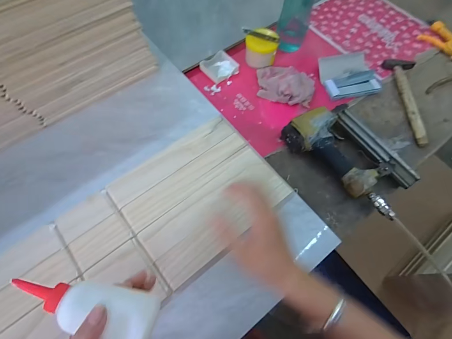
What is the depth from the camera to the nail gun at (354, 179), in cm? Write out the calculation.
Edge pixels: (281, 130), (394, 214)
Real size parallel to the image plane ≈ 28.1 cm
Size in the image = √((394 - 281)² + (214 - 130)²) = 141 px
Focal length ≈ 250 px
Depth = focal length × real size / size in the image = 250 × 28.1 / 141 = 49.8 cm
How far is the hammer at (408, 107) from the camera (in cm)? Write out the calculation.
Edge pixels: (388, 58), (426, 144)
Real size parallel to the image plane ≈ 21.9 cm
Size in the image = √((426 - 388)² + (144 - 58)²) = 94 px
Depth = focal length × real size / size in the image = 250 × 21.9 / 94 = 58.2 cm
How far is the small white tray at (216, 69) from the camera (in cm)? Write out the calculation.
Edge pixels: (205, 75), (233, 59)
Real size parallel to the image plane ≈ 8.1 cm
Size in the image = √((233 - 205)² + (75 - 59)²) = 32 px
Depth = focal length × real size / size in the image = 250 × 8.1 / 32 = 63.3 cm
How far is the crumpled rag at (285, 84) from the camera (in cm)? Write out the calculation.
Edge pixels: (257, 78), (314, 90)
Real size parallel to the image plane ≈ 14.2 cm
Size in the image = √((314 - 257)² + (90 - 78)²) = 58 px
Depth = focal length × real size / size in the image = 250 × 14.2 / 58 = 61.2 cm
